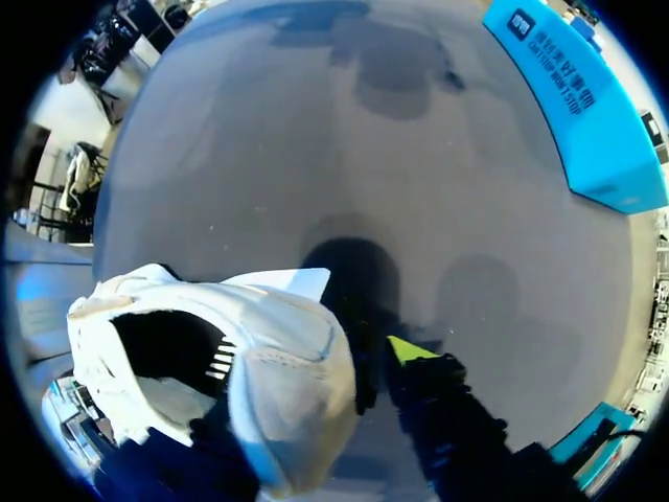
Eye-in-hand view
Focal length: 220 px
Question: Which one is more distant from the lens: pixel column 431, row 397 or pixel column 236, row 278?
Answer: Of pixel column 431, row 397 and pixel column 236, row 278, the more distant from the viewpoint is pixel column 236, row 278.

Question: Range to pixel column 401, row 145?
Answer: The z-distance from the camera to pixel column 401, row 145 is 15.0 cm.

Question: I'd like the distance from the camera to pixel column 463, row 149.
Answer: Pixel column 463, row 149 is at a depth of 14.9 cm.

